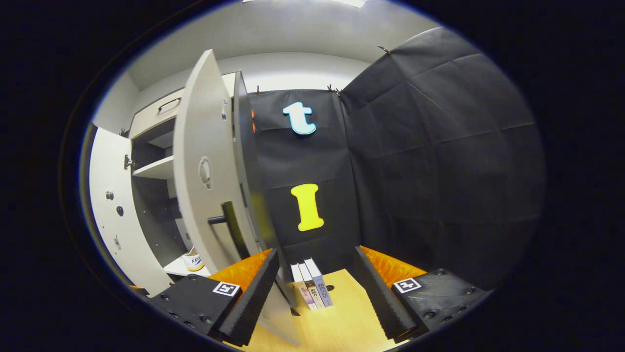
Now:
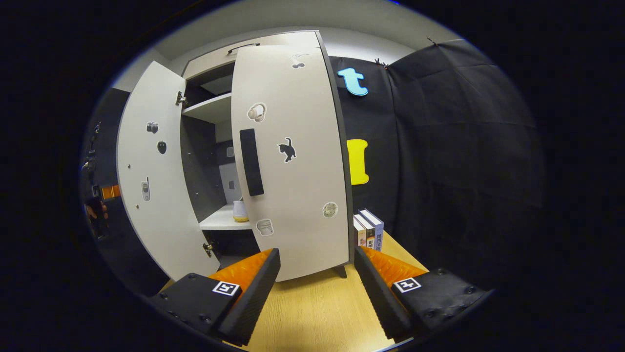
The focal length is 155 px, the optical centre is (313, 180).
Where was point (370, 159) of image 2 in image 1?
[324, 202]
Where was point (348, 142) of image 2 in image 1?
[295, 187]
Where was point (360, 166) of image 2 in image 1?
[311, 211]
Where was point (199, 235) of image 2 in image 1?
[165, 278]
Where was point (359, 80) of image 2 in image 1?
[307, 115]
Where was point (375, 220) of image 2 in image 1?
[316, 271]
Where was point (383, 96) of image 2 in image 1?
[334, 129]
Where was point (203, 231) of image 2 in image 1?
[168, 274]
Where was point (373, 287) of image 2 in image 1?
on the gripper
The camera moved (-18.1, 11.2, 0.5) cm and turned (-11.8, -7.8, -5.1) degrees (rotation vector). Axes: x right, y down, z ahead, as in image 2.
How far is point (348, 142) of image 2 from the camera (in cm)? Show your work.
In image 1: (295, 187)
Lens distortion: too large to triangulate
Estimated depth ≈ 84.8 cm
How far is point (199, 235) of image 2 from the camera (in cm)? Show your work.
In image 1: (165, 278)
Lens distortion: too large to triangulate
Estimated depth ≈ 38.7 cm
